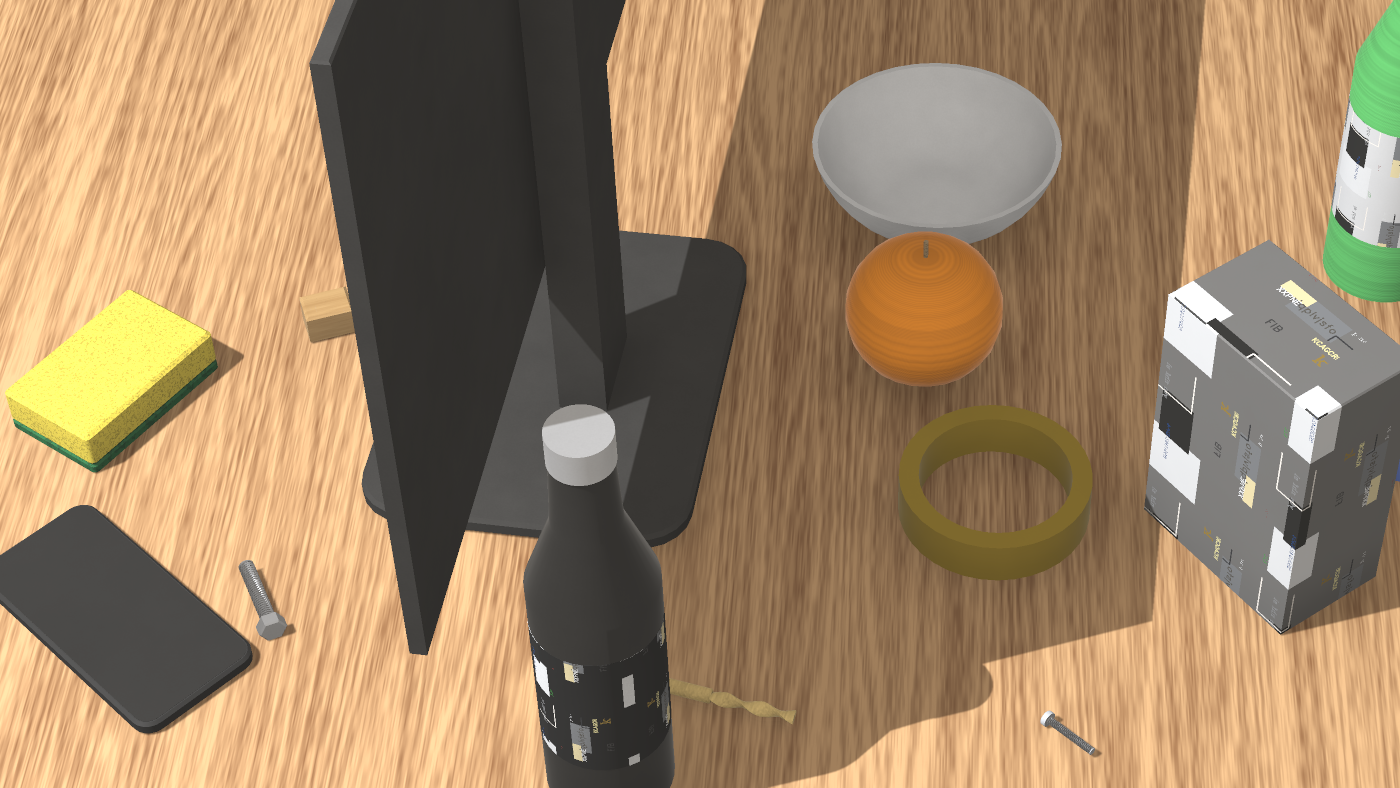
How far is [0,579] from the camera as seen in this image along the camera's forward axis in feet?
4.707

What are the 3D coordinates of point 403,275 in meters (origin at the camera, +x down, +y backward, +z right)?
(-0.047, -1.159, -0.118)

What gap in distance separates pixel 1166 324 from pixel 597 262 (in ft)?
0.919

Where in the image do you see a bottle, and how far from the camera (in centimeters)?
(596, 620), 122.9 centimeters

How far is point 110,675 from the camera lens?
1.390m

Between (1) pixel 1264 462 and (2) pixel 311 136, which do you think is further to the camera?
(2) pixel 311 136

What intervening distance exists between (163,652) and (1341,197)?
64.8cm

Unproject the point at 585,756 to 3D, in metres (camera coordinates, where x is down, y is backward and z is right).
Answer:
(0.162, -1.297, -0.051)

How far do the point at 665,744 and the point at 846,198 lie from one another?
0.365m

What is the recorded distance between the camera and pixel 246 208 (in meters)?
1.630

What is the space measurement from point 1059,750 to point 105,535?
48.5 centimetres

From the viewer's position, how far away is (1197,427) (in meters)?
1.373

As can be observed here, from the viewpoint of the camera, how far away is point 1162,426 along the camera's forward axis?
4.593ft

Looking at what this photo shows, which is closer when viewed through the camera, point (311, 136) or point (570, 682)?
point (570, 682)

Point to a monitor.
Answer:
(460, 260)

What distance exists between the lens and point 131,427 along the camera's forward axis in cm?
150.0

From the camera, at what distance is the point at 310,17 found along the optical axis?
1.746m

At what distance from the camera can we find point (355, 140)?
1069mm

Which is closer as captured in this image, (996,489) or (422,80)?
(422,80)
